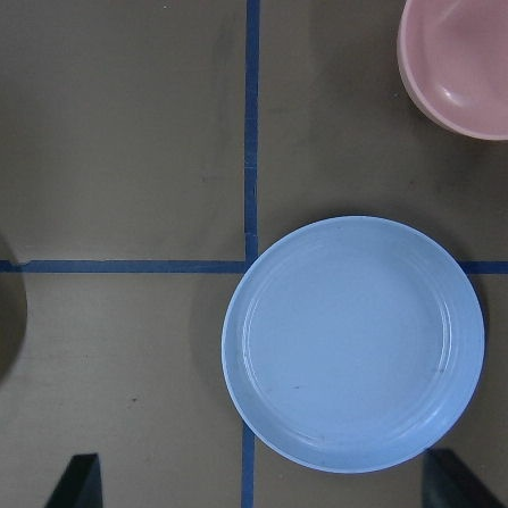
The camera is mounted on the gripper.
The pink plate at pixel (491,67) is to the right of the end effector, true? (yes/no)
yes
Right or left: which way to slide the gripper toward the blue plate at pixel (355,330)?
right
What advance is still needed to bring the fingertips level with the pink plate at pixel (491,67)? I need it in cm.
25.2 cm
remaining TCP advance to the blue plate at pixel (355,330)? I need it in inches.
10.2 in
